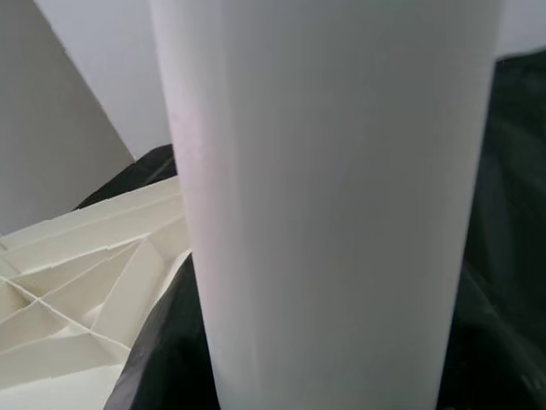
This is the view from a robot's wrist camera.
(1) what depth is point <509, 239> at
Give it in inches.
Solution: Maybe 8.4 in.
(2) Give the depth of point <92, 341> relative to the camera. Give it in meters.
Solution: About 0.233 m from the camera.
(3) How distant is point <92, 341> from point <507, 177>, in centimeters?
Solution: approx 32.0 cm
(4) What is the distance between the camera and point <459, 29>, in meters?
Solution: I'd estimate 0.040 m.
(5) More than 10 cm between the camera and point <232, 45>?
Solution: no
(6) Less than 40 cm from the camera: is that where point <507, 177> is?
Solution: yes
